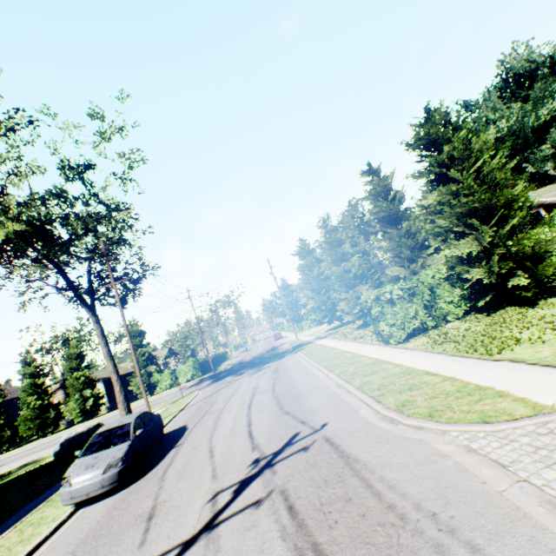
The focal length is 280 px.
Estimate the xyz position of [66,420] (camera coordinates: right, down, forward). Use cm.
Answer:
(-3027, 2045, 3978)

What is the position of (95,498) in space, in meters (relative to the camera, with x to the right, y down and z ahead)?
(-5.56, 6.70, 8.45)

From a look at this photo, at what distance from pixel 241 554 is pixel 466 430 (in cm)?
412

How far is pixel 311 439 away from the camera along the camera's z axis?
271 inches

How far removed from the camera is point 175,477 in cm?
769

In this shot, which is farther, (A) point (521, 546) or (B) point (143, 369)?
(B) point (143, 369)

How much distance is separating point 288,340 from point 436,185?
35762 millimetres

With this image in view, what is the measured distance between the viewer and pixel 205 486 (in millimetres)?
6465

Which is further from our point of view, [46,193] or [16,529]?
[46,193]

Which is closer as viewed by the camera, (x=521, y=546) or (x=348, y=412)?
(x=521, y=546)

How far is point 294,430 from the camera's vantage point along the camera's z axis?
7824 millimetres

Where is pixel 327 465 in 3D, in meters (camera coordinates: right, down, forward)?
(0.96, 3.68, 5.46)

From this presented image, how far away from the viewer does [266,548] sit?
12.9ft

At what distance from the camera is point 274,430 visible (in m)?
8.38

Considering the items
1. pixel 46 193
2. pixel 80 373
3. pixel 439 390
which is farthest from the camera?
pixel 80 373

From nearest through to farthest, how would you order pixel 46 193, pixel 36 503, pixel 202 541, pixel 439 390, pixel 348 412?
pixel 202 541 → pixel 439 390 → pixel 348 412 → pixel 36 503 → pixel 46 193

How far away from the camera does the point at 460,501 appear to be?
351 centimetres

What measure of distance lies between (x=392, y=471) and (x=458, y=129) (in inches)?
568

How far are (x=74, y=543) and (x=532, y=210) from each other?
134 ft

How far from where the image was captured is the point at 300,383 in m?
13.1

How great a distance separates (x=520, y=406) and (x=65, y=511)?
38.2 ft

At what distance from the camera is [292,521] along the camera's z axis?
427cm

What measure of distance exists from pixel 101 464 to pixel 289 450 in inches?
234
